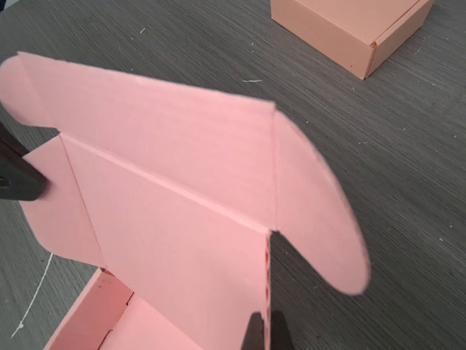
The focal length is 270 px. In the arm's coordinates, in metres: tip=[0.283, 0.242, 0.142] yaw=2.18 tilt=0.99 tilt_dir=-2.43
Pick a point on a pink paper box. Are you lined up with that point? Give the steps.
Pink paper box: at (180, 170)
Going straight down, the gripper lands at: (288, 329)
Offset right in the picture ≈ -0.028 m
Offset up in the picture ≈ 0.047 m
Picture right, in the arm's axes = (cos(yaw), sin(yaw)) = (cos(2.18), sin(2.18)) = (-0.572, 0.820)
Picture up, in the arm's axes = (-sin(yaw), cos(yaw)) = (-0.820, -0.572)
Move = offset right × picture right + offset up × picture up = -0.028 × (-0.572, 0.820) + 0.047 × (-0.820, -0.572) = (-0.023, -0.050) m
New position = tip + move = (0.283, 0.242) + (-0.023, -0.050) = (0.260, 0.192) m
Distance to move = √((-0.023)² + (-0.050)²) = 0.055 m
Lined up (within 0.02 m)? 0.055 ≥ 0.02, so no
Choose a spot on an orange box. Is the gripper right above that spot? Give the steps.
Orange box: at (348, 4)
Going straight down, the gripper lands at: (288, 329)
Offset right in the picture ≈ 0.077 m
Offset up in the picture ≈ 0.280 m
Picture right, in the arm's axes = (cos(yaw), sin(yaw)) = (cos(2.18), sin(2.18)) = (-0.572, 0.820)
Picture up, in the arm's axes = (-sin(yaw), cos(yaw)) = (-0.820, -0.572)
Move = offset right × picture right + offset up × picture up = 0.077 × (-0.572, 0.820) + 0.280 × (-0.820, -0.572) = (-0.274, -0.097) m
New position = tip + move = (0.283, 0.242) + (-0.274, -0.097) = (0.009, 0.145) m
Distance to move = √((-0.274)² + (-0.097)²) = 0.291 m
Lined up (within 0.02 m)? 0.291 ≥ 0.02, so no
